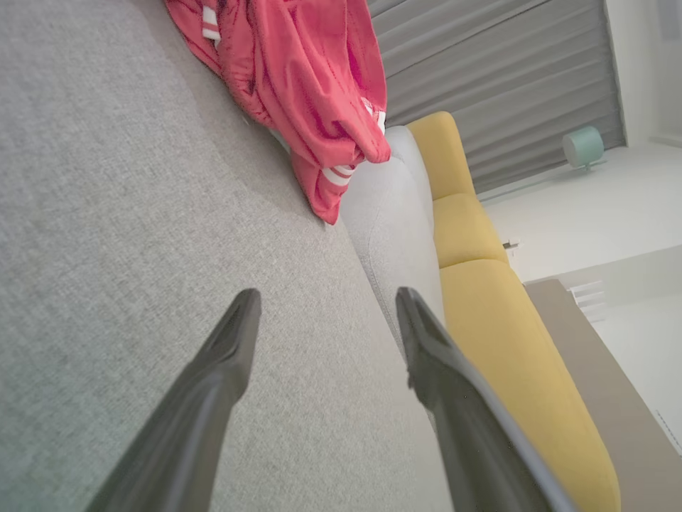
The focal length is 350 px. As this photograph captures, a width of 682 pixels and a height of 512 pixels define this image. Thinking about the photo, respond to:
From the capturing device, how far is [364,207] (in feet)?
2.756

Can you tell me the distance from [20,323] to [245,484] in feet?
0.371

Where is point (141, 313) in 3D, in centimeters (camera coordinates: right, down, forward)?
(-7.8, 2.2, 13.0)

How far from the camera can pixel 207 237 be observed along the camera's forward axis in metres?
0.174

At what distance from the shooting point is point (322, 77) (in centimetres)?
21.9

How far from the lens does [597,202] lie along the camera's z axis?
8.202 feet

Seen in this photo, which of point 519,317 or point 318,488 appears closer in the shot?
point 318,488

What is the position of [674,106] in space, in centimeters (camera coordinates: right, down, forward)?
(267.9, -120.5, 281.1)

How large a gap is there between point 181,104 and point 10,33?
0.080 metres

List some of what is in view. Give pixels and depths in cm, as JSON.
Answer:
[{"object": "garment", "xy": [304, 77], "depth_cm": 21.0}]

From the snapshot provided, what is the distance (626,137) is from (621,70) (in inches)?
23.49

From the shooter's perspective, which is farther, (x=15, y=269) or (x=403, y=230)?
(x=403, y=230)

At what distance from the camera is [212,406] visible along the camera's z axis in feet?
0.227

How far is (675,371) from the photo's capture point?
1.426 metres

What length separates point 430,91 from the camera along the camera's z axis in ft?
11.210

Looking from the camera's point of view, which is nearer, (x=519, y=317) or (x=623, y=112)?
(x=519, y=317)

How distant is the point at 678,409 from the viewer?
128.5 cm

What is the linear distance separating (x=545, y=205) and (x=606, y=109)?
50.62 inches
